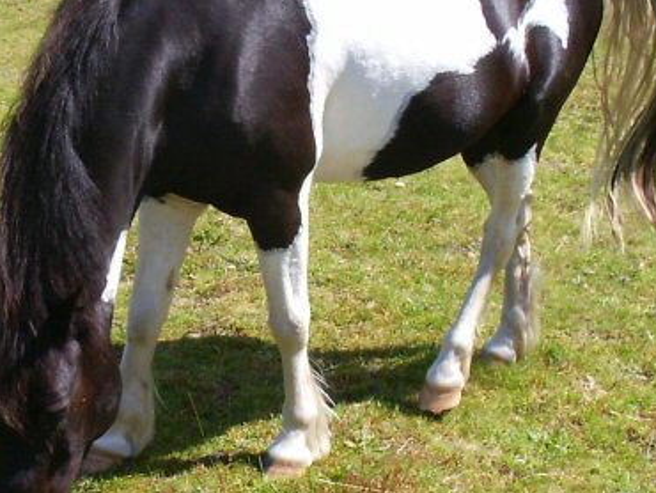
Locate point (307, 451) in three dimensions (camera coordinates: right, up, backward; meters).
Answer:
(-0.08, -0.76, -4.61)

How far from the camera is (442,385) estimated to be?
5031 mm

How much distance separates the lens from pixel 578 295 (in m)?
6.25

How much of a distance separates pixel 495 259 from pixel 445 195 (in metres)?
2.19

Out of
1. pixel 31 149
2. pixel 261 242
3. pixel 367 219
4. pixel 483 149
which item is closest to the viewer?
pixel 31 149

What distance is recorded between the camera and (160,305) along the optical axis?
4591 mm

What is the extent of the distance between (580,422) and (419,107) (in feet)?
4.92

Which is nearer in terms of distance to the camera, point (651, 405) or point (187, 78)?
point (187, 78)

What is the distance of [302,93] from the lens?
4.14m

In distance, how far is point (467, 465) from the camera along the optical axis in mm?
4716

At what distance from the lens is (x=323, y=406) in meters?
4.67

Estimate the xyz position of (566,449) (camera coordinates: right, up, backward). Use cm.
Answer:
(92, -79, -485)

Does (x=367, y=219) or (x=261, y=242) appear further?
(x=367, y=219)

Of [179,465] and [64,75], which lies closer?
[64,75]

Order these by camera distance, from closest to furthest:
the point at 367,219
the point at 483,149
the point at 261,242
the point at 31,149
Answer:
the point at 31,149 → the point at 261,242 → the point at 483,149 → the point at 367,219

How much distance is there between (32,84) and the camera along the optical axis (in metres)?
3.64

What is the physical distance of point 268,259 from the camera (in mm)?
4343

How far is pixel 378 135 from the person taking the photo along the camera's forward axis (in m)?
4.57

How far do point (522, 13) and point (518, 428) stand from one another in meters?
1.65

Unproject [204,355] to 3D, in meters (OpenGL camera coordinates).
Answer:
(-0.55, -0.49, -5.50)

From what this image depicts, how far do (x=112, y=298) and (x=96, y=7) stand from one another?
2.92ft

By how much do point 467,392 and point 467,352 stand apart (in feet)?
0.80

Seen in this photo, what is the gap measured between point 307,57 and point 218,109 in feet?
1.35
